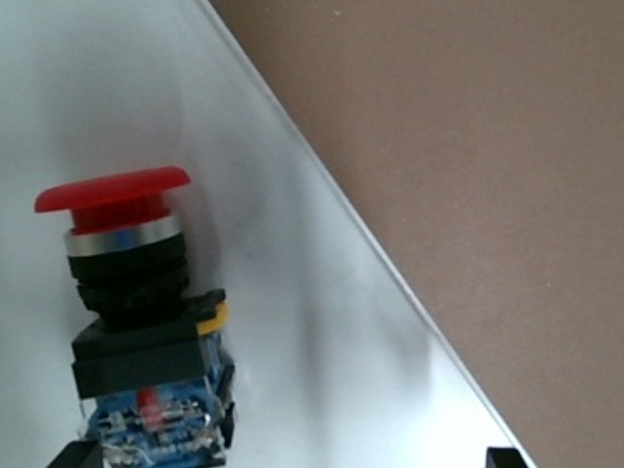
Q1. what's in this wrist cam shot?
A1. A red mushroom-head push button with a black body and a clear-and-blue contact block lies on a white surface, next to a plain brown area.

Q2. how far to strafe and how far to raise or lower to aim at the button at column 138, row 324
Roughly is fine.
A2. Jog 4 centimeters left and 3 centimeters up.

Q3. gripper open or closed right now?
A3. It looks open, with the dark tips far apart at the bottom edge.

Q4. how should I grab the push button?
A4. Grip it by the black body and avoid pressing the red cap or squeezing the clear contact block.

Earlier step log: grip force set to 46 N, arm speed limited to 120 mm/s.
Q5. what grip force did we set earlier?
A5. 46 N

